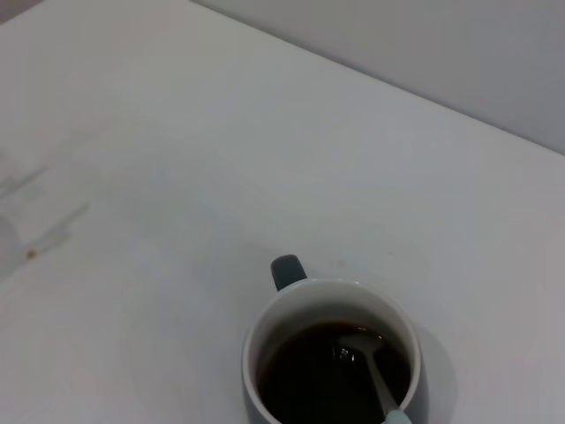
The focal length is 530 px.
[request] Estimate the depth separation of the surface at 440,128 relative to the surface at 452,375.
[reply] Roughly 12.2 cm
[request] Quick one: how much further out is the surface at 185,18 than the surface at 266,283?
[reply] Roughly 21.9 cm
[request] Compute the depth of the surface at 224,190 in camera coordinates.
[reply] Roughly 41.9 cm
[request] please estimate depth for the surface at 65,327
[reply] Roughly 35.9 cm
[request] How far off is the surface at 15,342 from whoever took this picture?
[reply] Roughly 35.6 cm
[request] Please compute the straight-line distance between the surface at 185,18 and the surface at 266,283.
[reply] Roughly 35.1 cm
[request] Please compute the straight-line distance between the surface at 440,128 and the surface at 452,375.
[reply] Roughly 20.5 cm
